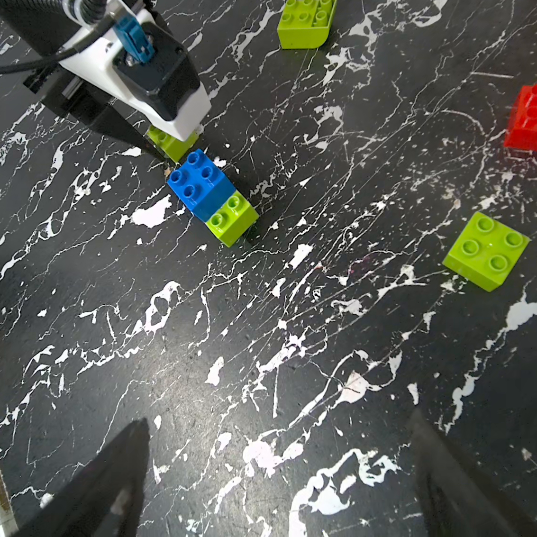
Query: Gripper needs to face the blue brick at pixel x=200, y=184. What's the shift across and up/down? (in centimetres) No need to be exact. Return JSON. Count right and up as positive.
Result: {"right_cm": -5, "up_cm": 3}
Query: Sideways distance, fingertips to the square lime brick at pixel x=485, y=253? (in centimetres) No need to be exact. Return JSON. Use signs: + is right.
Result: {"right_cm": 12}
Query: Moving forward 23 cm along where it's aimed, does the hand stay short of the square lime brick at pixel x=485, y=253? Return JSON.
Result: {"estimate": false}
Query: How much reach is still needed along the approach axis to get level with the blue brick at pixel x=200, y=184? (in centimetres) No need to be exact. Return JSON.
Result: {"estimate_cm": 14}
